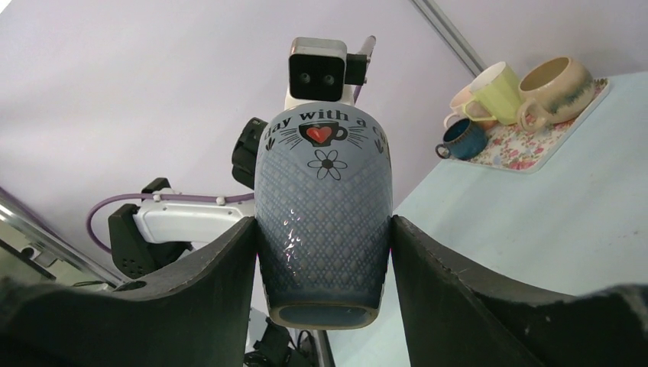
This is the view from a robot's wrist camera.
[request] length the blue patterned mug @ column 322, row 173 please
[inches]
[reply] 3.6
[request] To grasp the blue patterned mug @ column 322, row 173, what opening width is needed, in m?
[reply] 0.055
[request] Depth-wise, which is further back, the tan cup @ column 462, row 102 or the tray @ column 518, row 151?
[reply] tan cup
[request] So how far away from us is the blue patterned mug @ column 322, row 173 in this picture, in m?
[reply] 0.126
